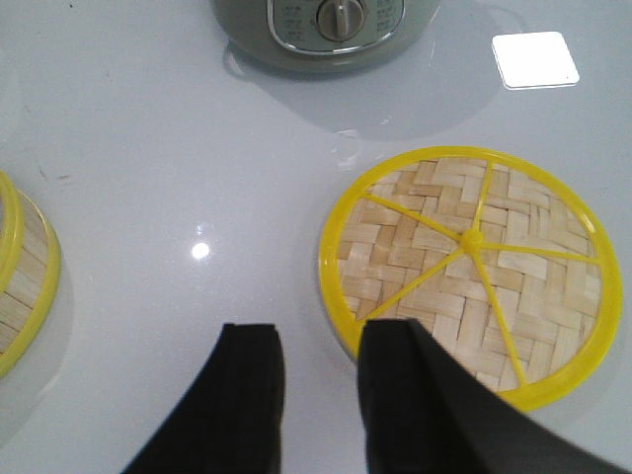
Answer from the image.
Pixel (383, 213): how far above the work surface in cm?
2.9 cm
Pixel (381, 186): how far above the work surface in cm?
2.4 cm
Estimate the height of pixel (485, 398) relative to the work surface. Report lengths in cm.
27.2 cm
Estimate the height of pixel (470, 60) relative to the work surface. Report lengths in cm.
0.0 cm
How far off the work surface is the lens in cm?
35.7 cm
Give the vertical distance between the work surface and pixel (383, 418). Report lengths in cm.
26.8 cm
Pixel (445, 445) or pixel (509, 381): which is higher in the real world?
Pixel (445, 445)
